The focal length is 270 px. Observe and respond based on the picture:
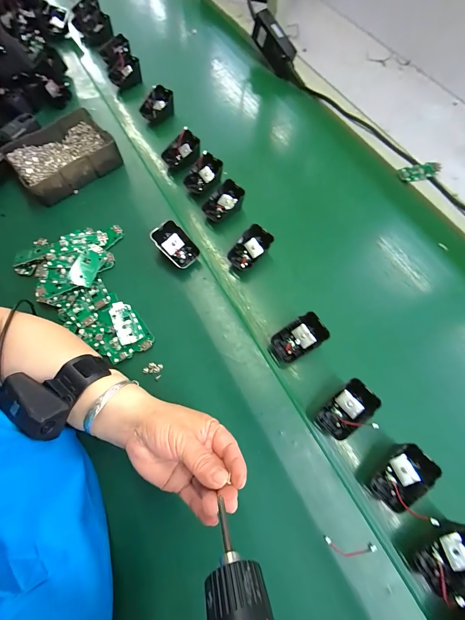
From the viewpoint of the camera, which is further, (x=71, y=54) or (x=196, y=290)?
(x=71, y=54)

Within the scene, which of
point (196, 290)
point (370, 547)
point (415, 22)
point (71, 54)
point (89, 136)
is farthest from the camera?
point (415, 22)

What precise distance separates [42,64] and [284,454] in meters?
0.78

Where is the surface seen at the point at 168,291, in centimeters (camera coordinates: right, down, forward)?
(-9.5, -2.7, 40.6)

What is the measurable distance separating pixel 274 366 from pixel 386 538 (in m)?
0.22

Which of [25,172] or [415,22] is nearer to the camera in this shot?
[25,172]

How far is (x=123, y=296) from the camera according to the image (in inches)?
15.67

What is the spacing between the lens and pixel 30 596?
18.4cm

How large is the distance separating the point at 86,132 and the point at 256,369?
518mm

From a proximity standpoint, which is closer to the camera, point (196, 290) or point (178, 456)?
point (178, 456)

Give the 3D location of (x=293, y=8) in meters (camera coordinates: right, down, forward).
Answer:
(0.146, -0.726, 0.655)

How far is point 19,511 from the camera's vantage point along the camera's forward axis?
0.20 m

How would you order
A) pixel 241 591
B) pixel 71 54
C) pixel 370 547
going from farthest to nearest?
pixel 71 54 → pixel 370 547 → pixel 241 591

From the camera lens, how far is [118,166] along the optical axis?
481 millimetres

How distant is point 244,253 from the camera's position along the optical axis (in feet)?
1.37

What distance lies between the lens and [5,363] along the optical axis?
25.9cm

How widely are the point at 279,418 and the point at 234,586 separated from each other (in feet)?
0.67

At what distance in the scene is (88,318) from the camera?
37.7cm

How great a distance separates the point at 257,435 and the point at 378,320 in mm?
644

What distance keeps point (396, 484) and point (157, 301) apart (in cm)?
37.3

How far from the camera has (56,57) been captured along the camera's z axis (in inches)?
22.75

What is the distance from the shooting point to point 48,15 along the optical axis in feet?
1.99

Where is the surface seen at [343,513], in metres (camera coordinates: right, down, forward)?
(0.123, 0.224, 0.300)
